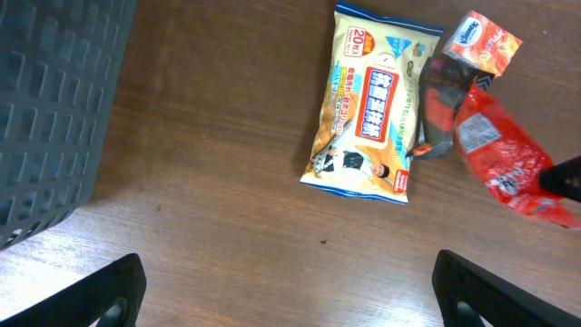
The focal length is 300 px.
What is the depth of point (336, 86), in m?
0.35
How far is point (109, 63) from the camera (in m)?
0.34
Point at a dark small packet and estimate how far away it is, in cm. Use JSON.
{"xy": [447, 77], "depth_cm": 36.0}
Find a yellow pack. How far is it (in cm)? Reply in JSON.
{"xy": [358, 168], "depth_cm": 34.9}
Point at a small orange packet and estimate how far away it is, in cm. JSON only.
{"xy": [478, 31], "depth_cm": 33.3}
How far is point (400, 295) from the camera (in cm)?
38.7
